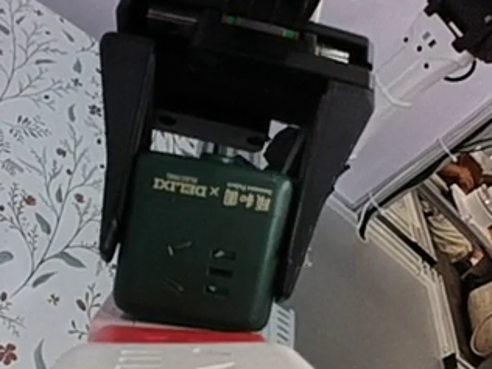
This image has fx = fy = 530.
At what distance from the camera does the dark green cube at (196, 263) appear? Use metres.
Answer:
Looks like 0.179 m.
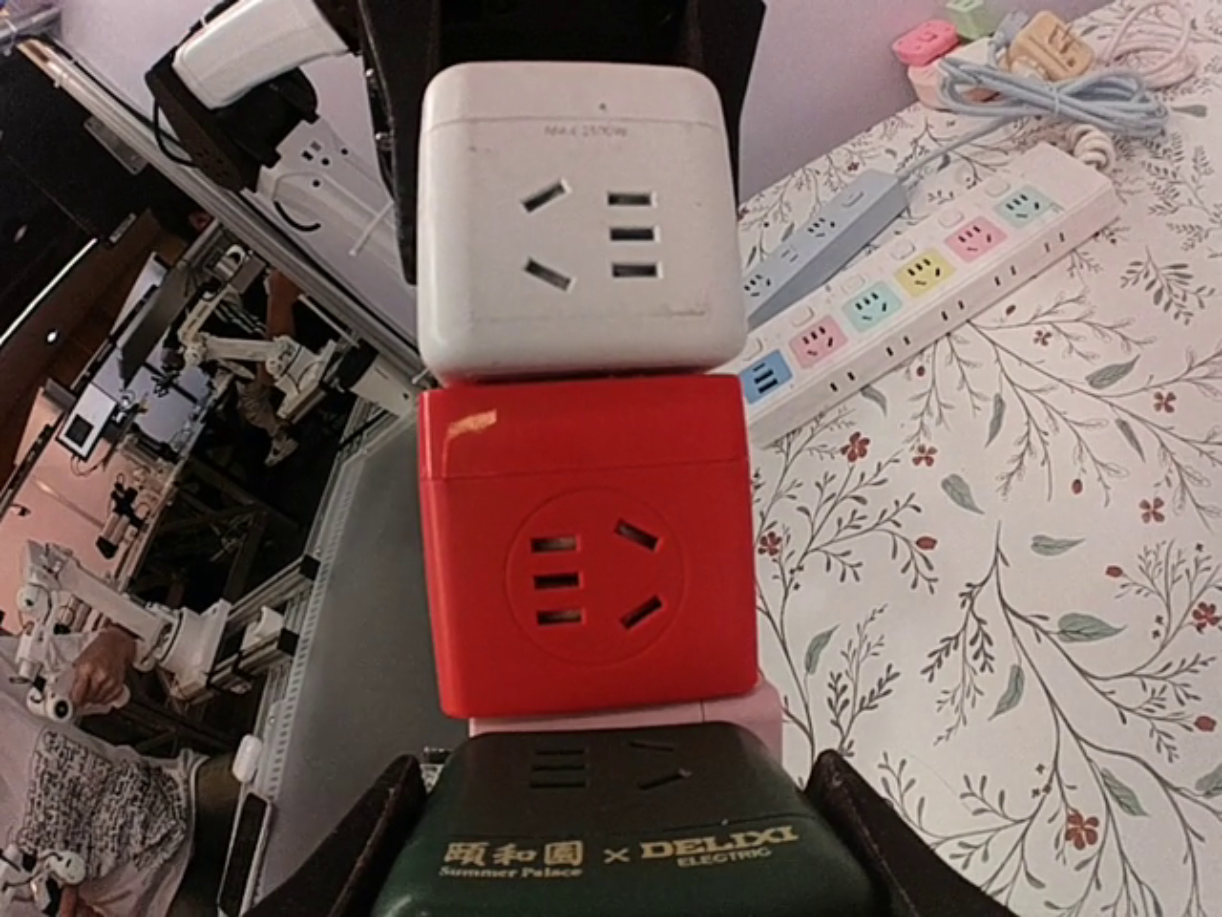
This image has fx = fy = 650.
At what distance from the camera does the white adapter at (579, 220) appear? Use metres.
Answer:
Looks like 0.101 m.
